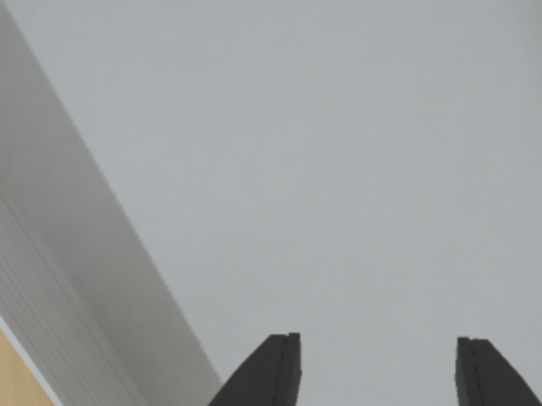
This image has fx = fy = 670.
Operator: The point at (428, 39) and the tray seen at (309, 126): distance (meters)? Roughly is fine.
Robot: 0.05 meters.
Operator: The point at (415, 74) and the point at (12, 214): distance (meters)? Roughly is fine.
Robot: 0.13 meters.
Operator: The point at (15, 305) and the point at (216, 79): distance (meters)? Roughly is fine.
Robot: 0.09 meters.
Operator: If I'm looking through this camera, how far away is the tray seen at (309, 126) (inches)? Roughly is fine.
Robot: 9 inches.
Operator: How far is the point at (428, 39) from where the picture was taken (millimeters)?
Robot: 205 millimeters.
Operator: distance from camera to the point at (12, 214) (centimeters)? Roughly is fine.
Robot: 22 centimeters.
